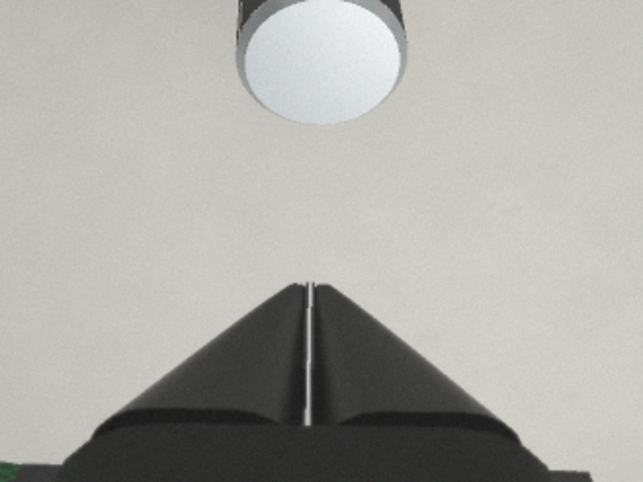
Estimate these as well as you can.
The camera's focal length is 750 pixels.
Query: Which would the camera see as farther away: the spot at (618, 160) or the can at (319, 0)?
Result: Looks like the spot at (618, 160).
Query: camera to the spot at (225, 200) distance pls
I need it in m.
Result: About 0.544 meters.
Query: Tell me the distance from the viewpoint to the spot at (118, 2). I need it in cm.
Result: The camera is 41.4 centimeters from the spot at (118, 2).
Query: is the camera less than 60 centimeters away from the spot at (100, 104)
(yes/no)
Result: Yes.
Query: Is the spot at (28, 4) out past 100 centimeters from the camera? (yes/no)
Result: No.
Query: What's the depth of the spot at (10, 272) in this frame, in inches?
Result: About 23.7 inches.
